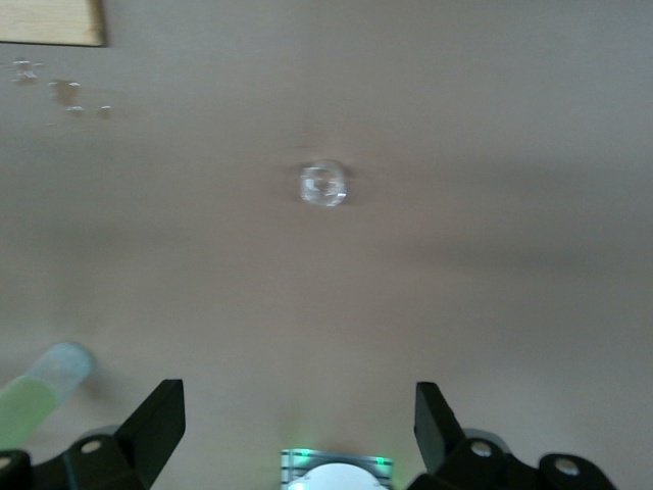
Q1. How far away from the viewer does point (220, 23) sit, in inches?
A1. 17.6 inches.

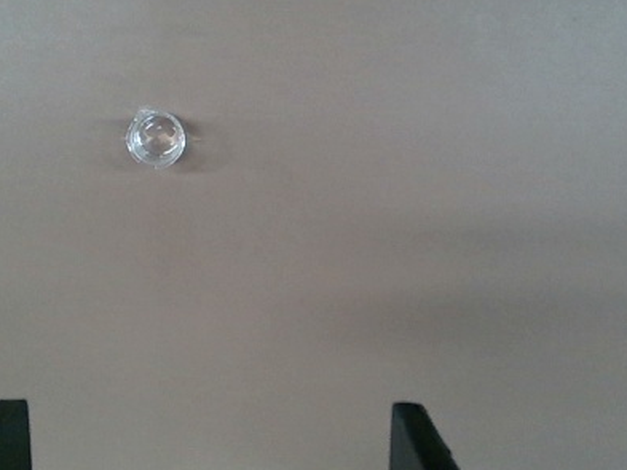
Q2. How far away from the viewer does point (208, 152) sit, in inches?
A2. 22.7 inches.

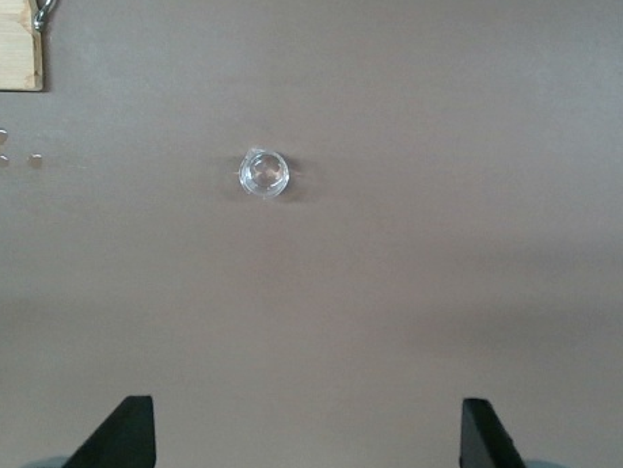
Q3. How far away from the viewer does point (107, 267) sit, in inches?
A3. 24.1 inches.

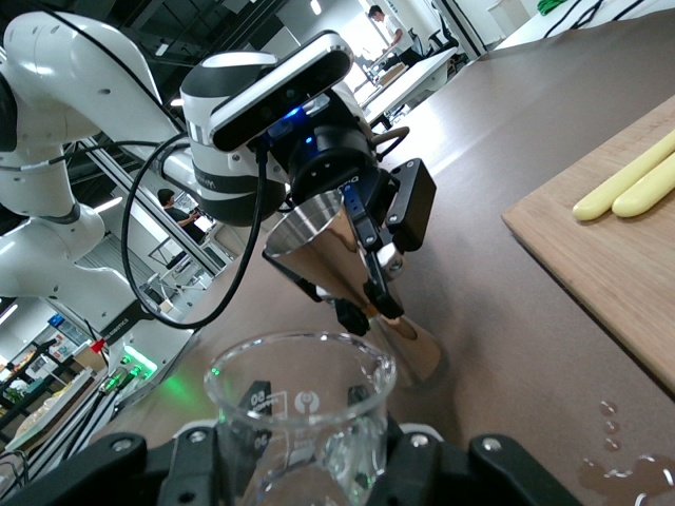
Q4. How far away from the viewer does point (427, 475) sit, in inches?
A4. 3.8 inches.

